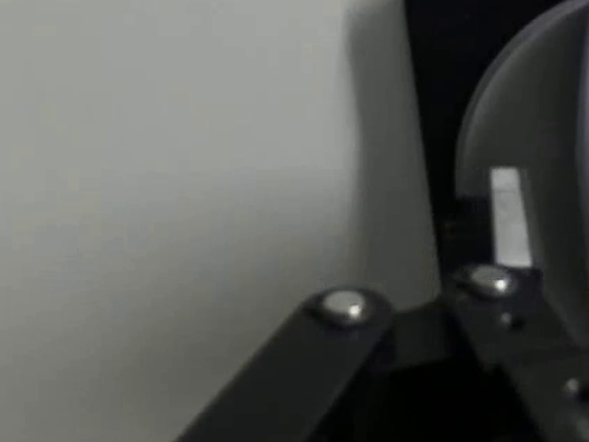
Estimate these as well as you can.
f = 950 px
How far is the pale grey cabinet door at column 75, row 74 from where the picture was taken?

~210 mm

How far is pixel column 72, row 36 from where the picture was taken?

~207 mm

How far is pixel column 126, row 306 from where the picture was taken?

~228 mm

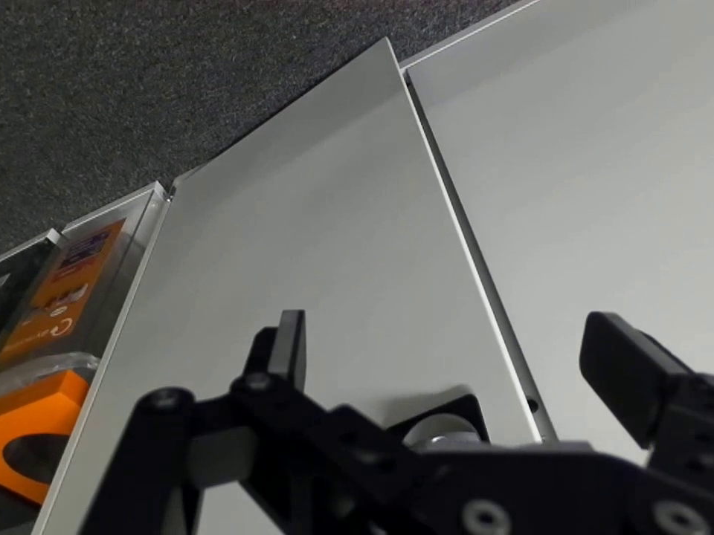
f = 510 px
How far is the flat pale-grey metal cabinet door at column 320, row 230 from where the picture was taken?

~732 mm

How far is pixel column 268, row 241 from where the picture was taken?

~802 mm

How far is pixel column 175, row 260 from where the picture was taken?

~968 mm

